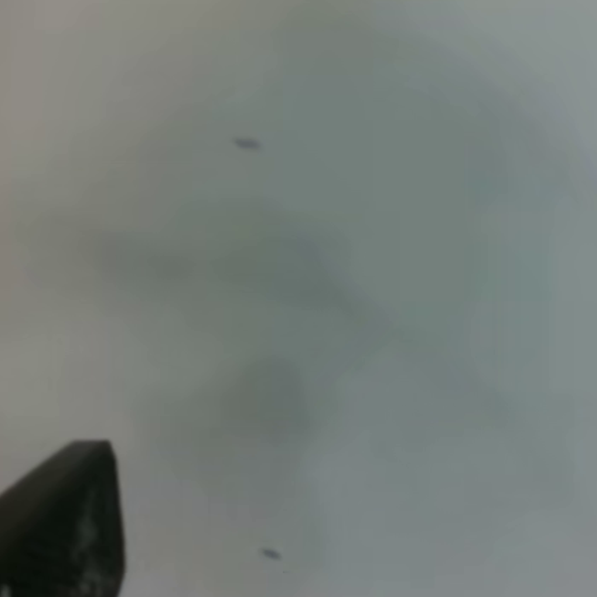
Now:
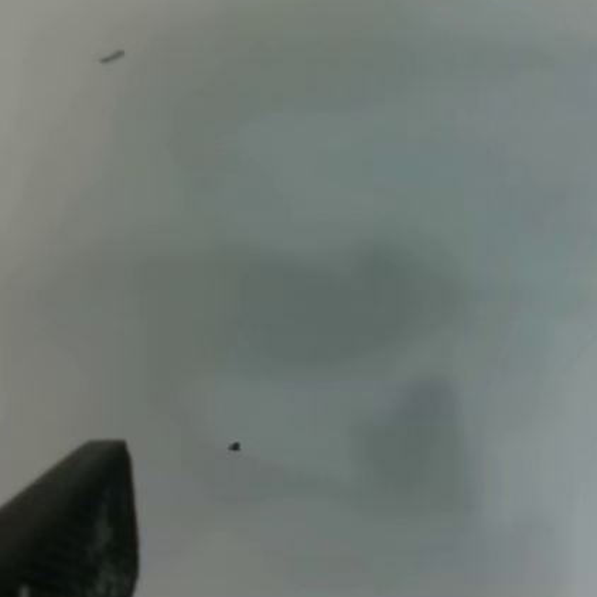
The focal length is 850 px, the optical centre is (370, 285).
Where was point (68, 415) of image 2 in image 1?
[92, 433]
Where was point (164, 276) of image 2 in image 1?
[226, 328]
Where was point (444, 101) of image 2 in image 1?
[516, 261]
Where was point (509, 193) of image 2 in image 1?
[553, 359]
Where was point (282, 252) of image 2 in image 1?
[343, 343]
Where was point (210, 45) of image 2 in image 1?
[324, 134]
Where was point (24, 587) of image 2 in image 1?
on the gripper
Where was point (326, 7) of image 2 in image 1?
[434, 142]
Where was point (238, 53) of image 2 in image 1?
[348, 150]
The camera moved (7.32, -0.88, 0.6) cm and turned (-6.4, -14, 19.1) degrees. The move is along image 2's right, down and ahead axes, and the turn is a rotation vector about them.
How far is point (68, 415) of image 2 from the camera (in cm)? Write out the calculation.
Match in image 1: (92, 433)
Lens distortion: small
With the camera's turn undone = (92, 433) rotated by (6.4, 14, -19.1) degrees = (352, 378)
Disparity in x = 352 − 68 = 284 px
Pixels from centre = 352 − 370 = -18 px
Depth = (focal length × move right − pixels from centre × move ahead) ÷ disparity = (850 × 7.32 − (-18) × 0.6) ÷ 284 = (6222 − (-10.8)) ÷ 284 = 6232.8 ÷ 284 = 21.9 cm
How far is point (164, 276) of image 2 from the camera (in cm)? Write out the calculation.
Match in image 1: (226, 328)
Lens distortion: small
With the camera's turn undone = (226, 328) rotated by (6.4, 14, -19.1) degrees = (438, 244)
Disparity in x = 438 − 164 = 274 px
Pixels from centre = 438 − 370 = 68 px
Depth = (focal length × move right − pixels from centre × move ahead) ÷ disparity = (850 × 7.32 − 68 × 0.6) ÷ 274 = (6222 − 40.8) ÷ 274 = 6181.2 ÷ 274 = 22.6 cm
